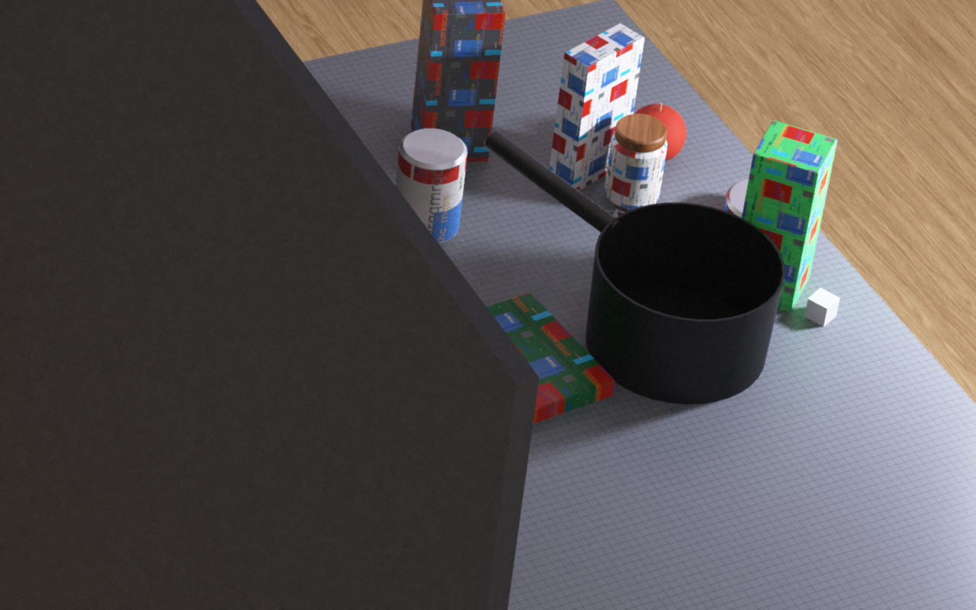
From where this photo was taken, how far away is the block seen at column 822, row 307? In m, please. Just the number. 3.42
Compute the depth of the pot seen at column 675, row 280 in camera coordinates. In m, please. Just the number. 3.45
Which is closer to the camera if you compare the surface at column 748, row 212 and the surface at column 823, row 221? surface at column 748, row 212
